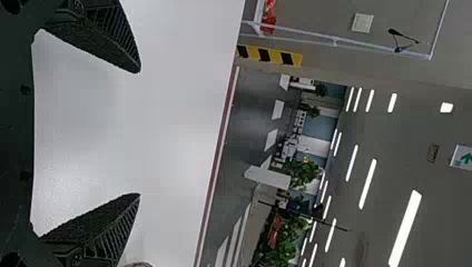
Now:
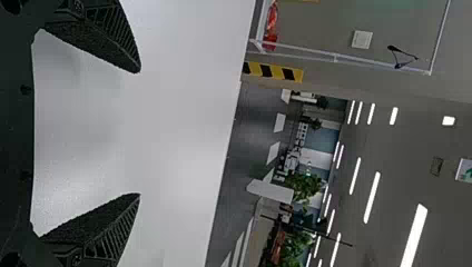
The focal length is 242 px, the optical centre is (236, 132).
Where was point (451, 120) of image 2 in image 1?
[449, 107]
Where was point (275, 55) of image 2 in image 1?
[273, 38]
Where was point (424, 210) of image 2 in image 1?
[418, 197]
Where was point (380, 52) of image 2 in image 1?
[380, 36]
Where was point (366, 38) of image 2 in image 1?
[367, 21]
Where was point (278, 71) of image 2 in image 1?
[277, 56]
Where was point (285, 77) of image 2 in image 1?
[283, 61]
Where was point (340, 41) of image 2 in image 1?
[340, 24]
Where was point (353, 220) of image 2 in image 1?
[348, 207]
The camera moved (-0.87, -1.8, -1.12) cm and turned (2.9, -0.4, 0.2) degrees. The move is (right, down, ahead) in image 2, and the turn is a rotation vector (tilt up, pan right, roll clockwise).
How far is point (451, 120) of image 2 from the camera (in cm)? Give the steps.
In image 1: (449, 107)
Lens distortion: small
Without the rotation = (449, 107) rotated by (-2.9, 0.4, -0.2) degrees = (451, 118)
Disparity in y = 118 - 120 = -2 px, too small to triangulate
Depth by eye: about 317.4 cm
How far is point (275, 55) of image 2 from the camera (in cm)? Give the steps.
In image 1: (273, 38)
Lens distortion: small
Without the rotation = (273, 38) rotated by (-2.9, 0.4, -0.2) degrees = (274, 52)
Disparity in y = 52 - 55 = -3 px, too small to triangulate
Depth by eye: about 189.3 cm
